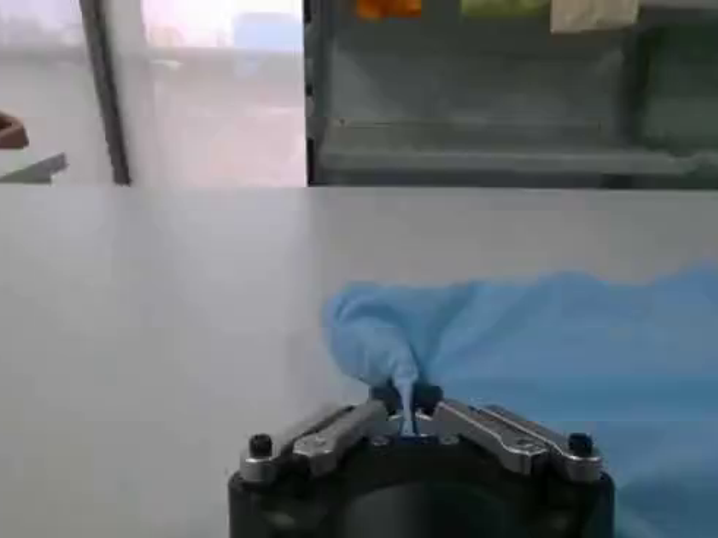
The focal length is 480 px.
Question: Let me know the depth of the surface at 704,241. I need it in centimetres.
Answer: 43.4

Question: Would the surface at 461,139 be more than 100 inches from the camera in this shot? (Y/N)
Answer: N.

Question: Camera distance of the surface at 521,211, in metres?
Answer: 0.514

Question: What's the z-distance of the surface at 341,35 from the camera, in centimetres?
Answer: 133.0

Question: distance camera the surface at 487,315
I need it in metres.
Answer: 0.306

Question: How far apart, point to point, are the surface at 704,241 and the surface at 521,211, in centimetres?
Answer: 17.0

